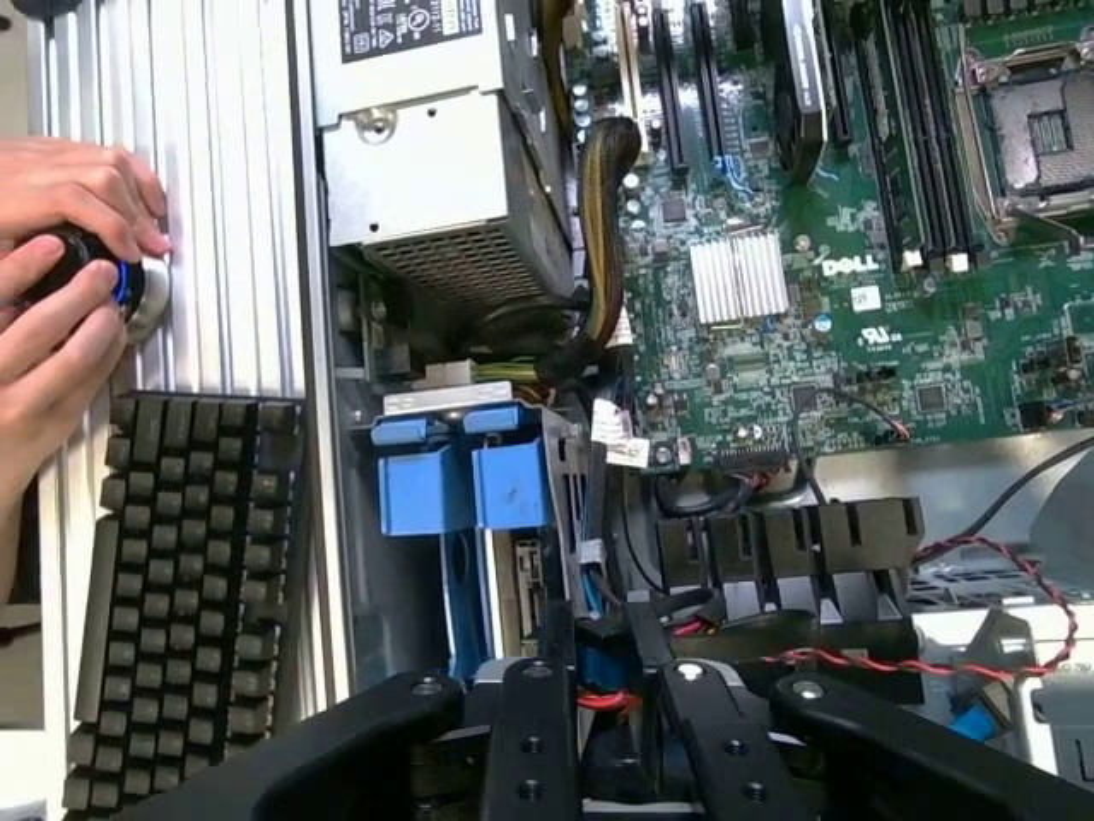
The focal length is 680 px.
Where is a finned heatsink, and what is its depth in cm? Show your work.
Position in the image: (739, 277)
Edge pixels: (693, 284), (784, 268)
Apparent size = sqrt((784 - 693)^2 + (284 - 268)^2) = 92 px
Physical size: about 4.5 cm
Depth = focal length * physical size / apparent size = 680 * 4.5 / 92 = 33.3 cm
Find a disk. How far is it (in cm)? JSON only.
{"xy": [518, 592], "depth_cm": 22.0}
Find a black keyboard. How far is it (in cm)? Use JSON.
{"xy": [180, 582], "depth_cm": 38.1}
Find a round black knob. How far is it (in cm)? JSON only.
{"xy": [69, 257], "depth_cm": 38.4}
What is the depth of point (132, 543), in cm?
38.6
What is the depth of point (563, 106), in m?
0.363
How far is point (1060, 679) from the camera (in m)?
0.234
